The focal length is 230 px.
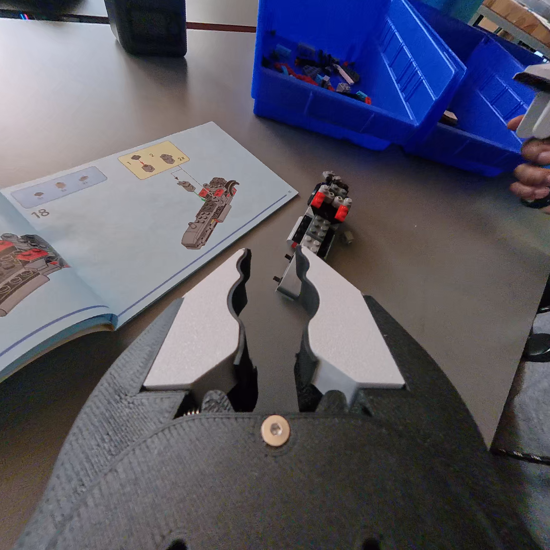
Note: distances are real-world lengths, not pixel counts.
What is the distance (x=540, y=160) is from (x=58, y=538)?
490 millimetres

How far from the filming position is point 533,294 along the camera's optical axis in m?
0.277

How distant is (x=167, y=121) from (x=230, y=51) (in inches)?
8.15

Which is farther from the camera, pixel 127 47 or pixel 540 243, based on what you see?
pixel 540 243

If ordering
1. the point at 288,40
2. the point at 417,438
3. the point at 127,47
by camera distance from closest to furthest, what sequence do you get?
the point at 417,438 → the point at 127,47 → the point at 288,40

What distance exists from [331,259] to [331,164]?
140 mm

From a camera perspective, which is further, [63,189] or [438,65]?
[438,65]

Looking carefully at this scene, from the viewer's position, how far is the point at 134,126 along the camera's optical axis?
21.8 centimetres

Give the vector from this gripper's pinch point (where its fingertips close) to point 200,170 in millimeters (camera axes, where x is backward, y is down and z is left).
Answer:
(-63, -81, 70)

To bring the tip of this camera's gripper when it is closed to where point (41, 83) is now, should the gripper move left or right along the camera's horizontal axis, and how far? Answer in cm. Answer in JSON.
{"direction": "left", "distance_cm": 21.2}

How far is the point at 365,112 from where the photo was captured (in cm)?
26.2

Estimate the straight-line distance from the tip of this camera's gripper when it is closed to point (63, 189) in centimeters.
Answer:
16.2

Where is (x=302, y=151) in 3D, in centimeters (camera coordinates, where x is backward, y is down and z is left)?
(-27.8, -14.9, -3.4)

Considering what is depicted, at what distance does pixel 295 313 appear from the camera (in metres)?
0.177

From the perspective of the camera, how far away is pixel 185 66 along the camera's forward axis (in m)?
0.288

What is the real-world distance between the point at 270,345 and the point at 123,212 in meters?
0.147

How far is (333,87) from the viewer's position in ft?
1.225

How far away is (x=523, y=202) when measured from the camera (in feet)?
1.081

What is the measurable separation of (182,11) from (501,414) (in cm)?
50.5

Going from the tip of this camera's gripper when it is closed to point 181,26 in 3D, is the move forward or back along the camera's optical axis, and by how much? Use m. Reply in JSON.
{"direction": "forward", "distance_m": 0.115}

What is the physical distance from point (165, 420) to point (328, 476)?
0.038 meters

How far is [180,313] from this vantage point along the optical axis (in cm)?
8.6

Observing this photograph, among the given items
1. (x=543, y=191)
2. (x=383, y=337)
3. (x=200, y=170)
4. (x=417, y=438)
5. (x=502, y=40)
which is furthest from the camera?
(x=502, y=40)

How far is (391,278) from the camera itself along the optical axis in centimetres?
22.3

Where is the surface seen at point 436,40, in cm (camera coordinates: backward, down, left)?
(-28.9, -29.4, -20.2)

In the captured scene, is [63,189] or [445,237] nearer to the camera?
[63,189]

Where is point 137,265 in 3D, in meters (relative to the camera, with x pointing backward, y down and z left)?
(-0.158, -0.007, 0.095)
